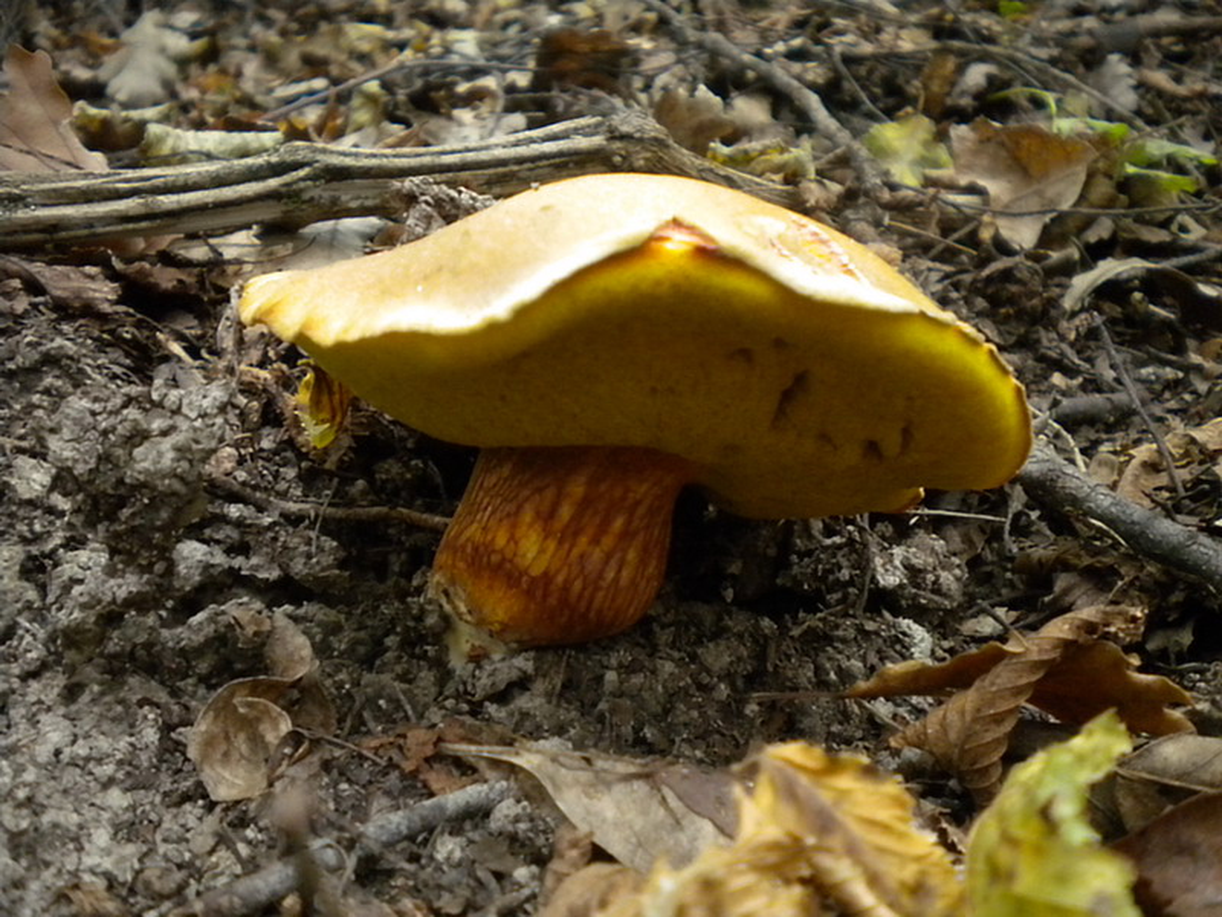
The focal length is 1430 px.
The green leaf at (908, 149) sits 15.7 inches from the camera.
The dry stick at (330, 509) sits 9.8 inches from the camera.
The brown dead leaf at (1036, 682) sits 8.3 inches from the camera.
